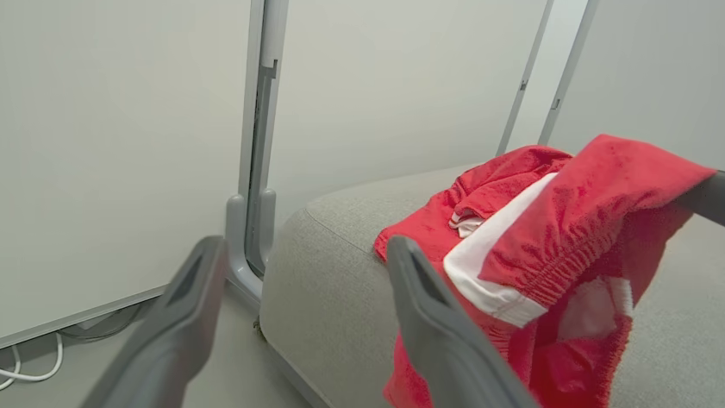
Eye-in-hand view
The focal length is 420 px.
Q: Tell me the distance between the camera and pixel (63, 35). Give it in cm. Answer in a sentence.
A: It's roughly 50.5 cm from the lens.
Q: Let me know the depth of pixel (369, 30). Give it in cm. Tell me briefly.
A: Depth: 90.4 cm.
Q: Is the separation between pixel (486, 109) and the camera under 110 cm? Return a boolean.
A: false
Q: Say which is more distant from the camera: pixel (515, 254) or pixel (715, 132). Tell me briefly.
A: pixel (715, 132)
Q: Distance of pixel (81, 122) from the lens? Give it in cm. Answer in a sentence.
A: The camera is 55.7 cm from pixel (81, 122).
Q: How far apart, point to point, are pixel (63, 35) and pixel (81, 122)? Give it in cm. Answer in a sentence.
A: I get 11.5 cm.
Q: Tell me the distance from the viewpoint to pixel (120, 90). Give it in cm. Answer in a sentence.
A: That's 58.2 cm.
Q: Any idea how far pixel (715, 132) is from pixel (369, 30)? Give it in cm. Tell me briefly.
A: Around 96.5 cm, point to point.
